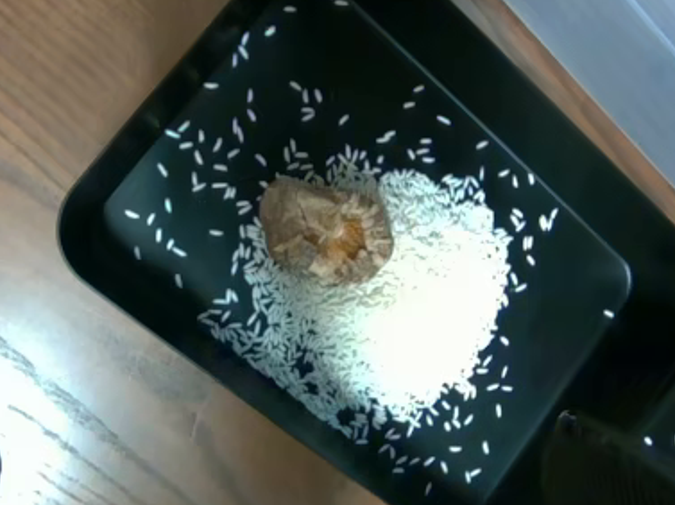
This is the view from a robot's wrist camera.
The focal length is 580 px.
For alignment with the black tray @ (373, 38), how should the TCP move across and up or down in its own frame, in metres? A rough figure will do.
Right: 0.05 m and up: 0.04 m.
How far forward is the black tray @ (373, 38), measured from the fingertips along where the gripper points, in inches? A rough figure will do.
About 9 in.
